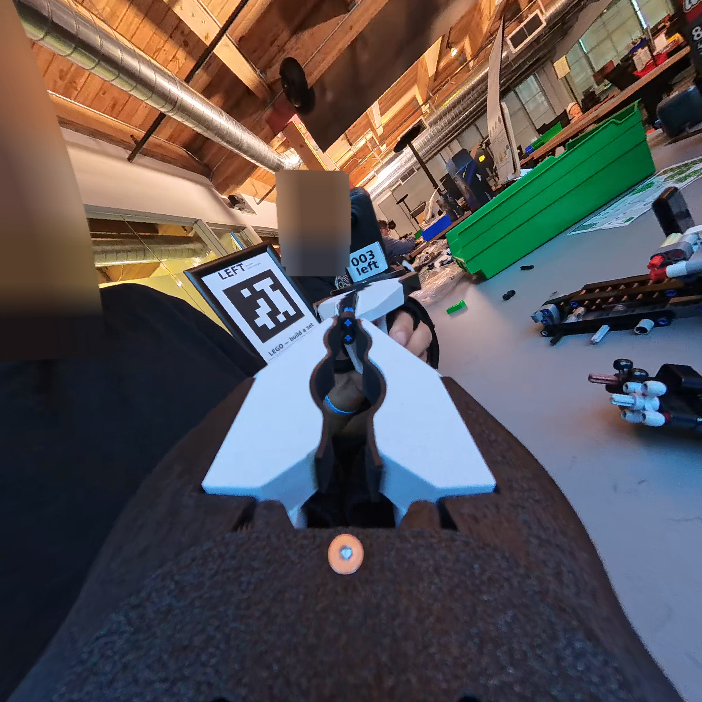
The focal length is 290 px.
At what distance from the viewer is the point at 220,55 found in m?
2.596

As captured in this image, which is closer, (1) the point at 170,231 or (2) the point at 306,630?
(2) the point at 306,630

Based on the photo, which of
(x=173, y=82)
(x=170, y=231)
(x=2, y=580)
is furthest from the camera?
(x=170, y=231)

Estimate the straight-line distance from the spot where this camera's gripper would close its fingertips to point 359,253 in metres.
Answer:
0.157

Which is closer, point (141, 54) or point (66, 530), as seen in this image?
point (66, 530)

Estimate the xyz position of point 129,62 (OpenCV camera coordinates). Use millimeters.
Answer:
(-1269, -1652, 1686)

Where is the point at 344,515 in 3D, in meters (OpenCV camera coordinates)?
(-0.005, 0.128, 0.229)

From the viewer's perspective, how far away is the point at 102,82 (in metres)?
2.405

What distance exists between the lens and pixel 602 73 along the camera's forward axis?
4497mm

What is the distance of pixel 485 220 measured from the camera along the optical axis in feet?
1.612

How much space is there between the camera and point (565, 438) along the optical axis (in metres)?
0.170

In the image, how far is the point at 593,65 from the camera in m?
4.796

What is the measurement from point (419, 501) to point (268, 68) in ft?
15.620

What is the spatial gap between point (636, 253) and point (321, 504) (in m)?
0.385

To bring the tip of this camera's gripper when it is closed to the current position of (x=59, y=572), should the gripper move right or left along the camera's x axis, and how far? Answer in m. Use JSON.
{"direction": "left", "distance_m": 0.170}

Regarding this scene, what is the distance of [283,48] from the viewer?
3.306m

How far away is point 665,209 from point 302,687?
0.274 m

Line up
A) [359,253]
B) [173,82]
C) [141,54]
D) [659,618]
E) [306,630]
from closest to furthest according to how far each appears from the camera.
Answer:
[306,630], [659,618], [359,253], [141,54], [173,82]

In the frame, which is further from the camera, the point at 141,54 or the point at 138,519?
the point at 141,54

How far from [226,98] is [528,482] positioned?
4.668 m

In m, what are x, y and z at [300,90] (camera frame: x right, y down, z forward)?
(-0.551, -2.853, 3.226)

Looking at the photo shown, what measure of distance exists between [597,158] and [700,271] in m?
0.405

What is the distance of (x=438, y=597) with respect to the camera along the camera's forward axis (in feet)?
0.146

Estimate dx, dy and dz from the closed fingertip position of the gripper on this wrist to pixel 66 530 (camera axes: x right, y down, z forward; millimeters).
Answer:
(-177, 127, 32)

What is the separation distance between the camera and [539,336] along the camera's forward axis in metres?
0.275

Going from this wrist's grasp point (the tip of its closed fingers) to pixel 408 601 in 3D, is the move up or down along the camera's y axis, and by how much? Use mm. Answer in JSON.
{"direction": "down", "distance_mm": 53}

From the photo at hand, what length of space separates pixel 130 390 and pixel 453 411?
300 mm
